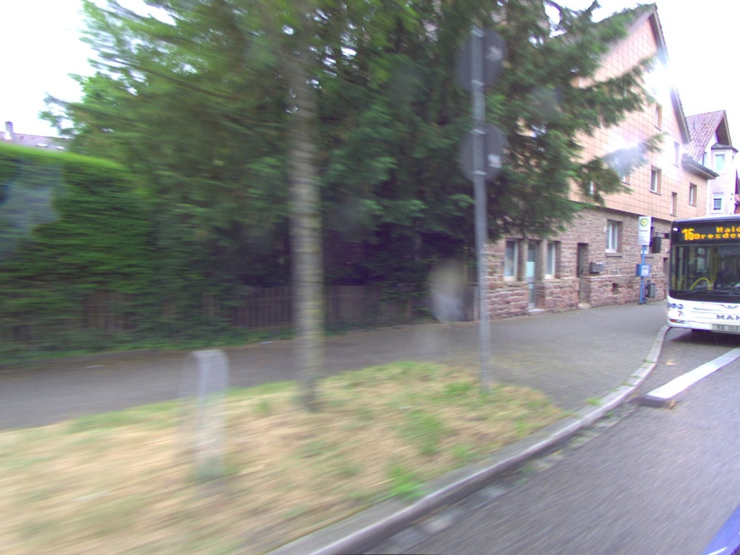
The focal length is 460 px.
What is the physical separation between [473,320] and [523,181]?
4702mm

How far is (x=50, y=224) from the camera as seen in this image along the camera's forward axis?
553cm

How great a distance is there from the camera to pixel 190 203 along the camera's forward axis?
6.06 meters

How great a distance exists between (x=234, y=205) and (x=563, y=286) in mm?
11681

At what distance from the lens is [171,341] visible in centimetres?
650

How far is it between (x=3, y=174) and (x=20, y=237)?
2.65ft

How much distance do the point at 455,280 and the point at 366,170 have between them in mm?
6623

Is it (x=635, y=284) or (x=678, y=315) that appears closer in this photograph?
(x=678, y=315)

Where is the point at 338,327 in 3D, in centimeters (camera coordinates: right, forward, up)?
(-55, 838, -87)

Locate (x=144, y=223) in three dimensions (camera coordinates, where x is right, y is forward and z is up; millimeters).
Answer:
(-3087, 6434, 720)

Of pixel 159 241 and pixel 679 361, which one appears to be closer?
pixel 159 241

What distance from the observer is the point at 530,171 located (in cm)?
706

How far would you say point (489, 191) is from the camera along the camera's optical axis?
26.5ft

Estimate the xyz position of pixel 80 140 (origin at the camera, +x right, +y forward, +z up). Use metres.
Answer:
(-4.36, 7.12, 1.99)

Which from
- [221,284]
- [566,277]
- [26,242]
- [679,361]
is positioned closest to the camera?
[26,242]

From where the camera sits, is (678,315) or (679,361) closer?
(679,361)

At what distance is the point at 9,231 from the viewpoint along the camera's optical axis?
530cm

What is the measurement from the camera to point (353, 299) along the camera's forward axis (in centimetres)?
874

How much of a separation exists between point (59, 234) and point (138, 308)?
126cm

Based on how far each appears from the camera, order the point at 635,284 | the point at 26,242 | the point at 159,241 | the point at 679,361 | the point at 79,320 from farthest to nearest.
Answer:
the point at 635,284 > the point at 679,361 > the point at 159,241 > the point at 79,320 > the point at 26,242

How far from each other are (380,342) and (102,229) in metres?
4.29

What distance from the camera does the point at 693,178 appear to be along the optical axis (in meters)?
23.1

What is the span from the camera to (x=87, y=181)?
5.84 meters
